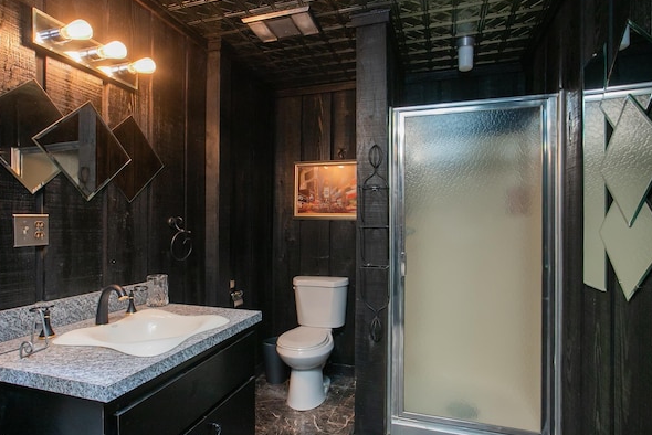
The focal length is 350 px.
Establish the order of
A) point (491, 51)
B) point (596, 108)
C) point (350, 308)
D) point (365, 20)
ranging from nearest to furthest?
point (596, 108)
point (365, 20)
point (491, 51)
point (350, 308)

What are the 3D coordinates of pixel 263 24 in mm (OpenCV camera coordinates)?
(-365, -1124, 2026)

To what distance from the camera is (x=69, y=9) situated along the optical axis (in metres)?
1.41

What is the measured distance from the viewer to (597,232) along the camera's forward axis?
137 centimetres

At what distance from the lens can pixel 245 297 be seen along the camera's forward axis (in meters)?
2.65

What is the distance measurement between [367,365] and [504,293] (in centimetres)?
86

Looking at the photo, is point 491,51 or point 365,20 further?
point 491,51

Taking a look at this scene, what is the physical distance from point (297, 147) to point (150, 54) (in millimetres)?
1412

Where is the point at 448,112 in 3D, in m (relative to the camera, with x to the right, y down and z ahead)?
(0.69, -0.60, 1.98)

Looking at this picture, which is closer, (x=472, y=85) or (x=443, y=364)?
(x=443, y=364)

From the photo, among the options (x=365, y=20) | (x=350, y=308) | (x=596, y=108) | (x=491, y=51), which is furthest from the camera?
(x=350, y=308)

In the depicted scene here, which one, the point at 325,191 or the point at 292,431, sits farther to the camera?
the point at 325,191

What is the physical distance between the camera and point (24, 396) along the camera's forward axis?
3.01 ft

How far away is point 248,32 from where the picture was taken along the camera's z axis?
2.20 meters

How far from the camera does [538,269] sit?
1873mm

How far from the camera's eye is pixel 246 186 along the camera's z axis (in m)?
2.70

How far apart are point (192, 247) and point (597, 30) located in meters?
2.23

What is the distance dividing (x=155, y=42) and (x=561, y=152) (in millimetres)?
2201

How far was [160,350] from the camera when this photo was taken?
1021 millimetres

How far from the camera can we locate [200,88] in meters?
2.22

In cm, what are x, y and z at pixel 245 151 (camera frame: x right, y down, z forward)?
(-62, -51, 266)

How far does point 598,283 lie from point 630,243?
0.31 metres

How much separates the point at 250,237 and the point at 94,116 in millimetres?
1429
